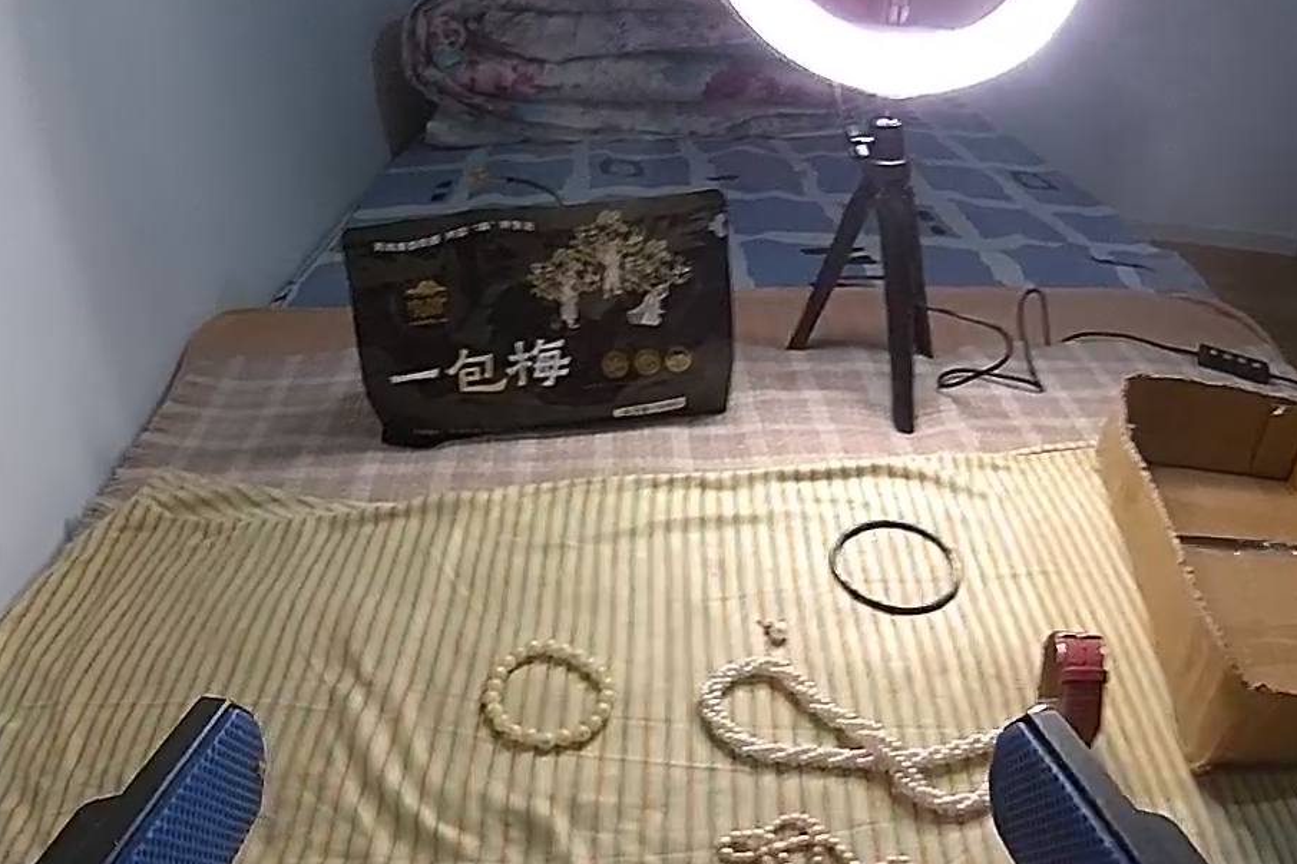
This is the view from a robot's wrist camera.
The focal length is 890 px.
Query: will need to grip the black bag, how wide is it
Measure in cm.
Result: Approximately 14.3cm
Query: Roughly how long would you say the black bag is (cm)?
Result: Approximately 23.4cm
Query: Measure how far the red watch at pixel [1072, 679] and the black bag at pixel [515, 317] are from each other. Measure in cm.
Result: Approximately 37.7cm
